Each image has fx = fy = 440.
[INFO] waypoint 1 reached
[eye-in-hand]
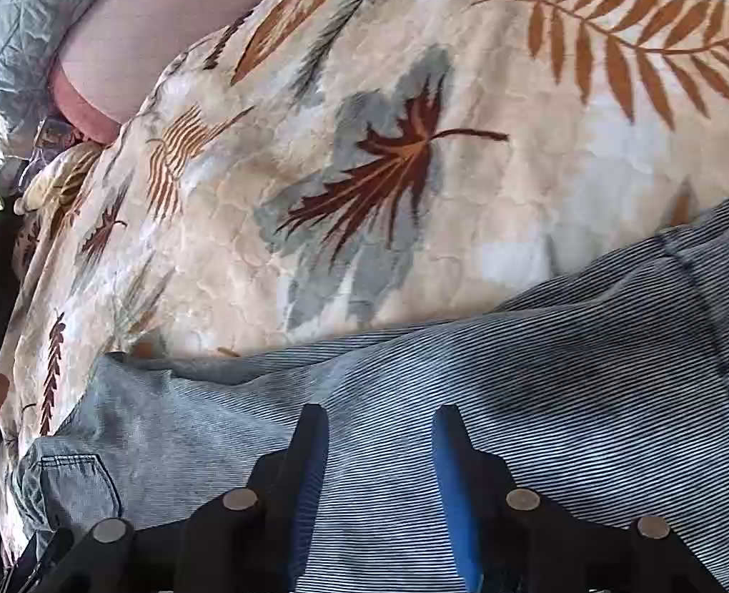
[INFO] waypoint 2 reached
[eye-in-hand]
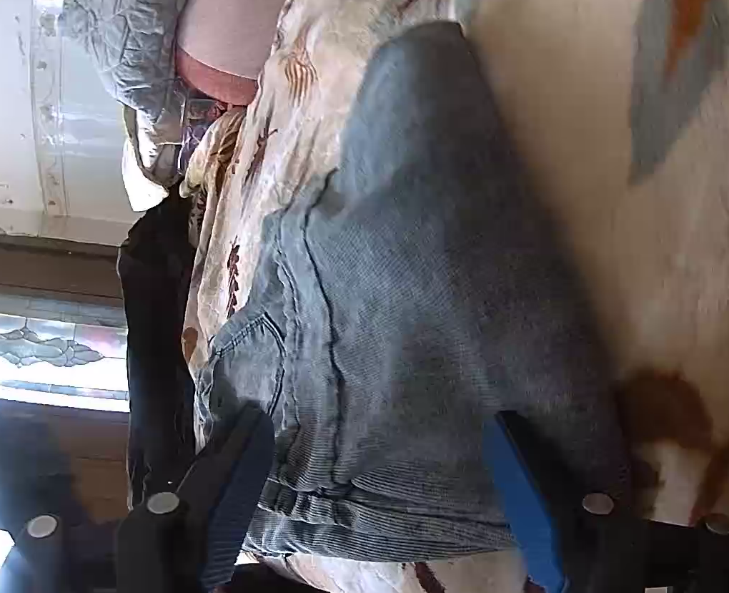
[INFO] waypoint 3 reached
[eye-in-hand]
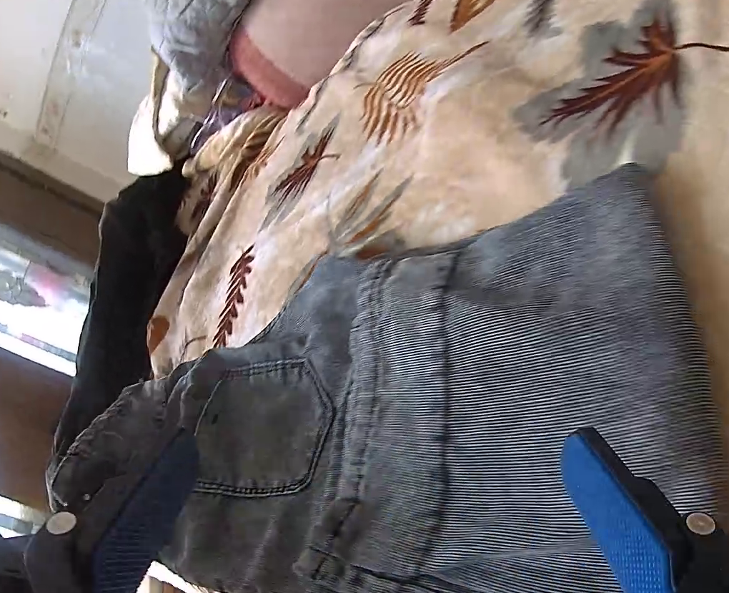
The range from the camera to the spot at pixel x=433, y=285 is 0.219 meters.
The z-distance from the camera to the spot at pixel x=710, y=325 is 0.128 meters.
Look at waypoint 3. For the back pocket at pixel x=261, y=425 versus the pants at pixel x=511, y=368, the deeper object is the back pocket.
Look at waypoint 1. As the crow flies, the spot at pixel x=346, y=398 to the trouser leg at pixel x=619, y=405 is 0.102 meters.
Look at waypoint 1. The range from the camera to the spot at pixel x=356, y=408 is 0.168 meters.
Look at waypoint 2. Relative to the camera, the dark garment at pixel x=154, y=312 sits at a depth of 0.779 meters.
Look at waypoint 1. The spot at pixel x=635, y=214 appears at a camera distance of 0.141 meters.
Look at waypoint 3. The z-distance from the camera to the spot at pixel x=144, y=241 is 0.779 meters.
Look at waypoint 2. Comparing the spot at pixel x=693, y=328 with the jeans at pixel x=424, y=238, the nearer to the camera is the spot at pixel x=693, y=328.
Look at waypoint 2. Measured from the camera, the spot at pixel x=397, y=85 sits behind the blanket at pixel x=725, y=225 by 0.084 meters.
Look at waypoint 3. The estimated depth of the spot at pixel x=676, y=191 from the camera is 0.158 meters.
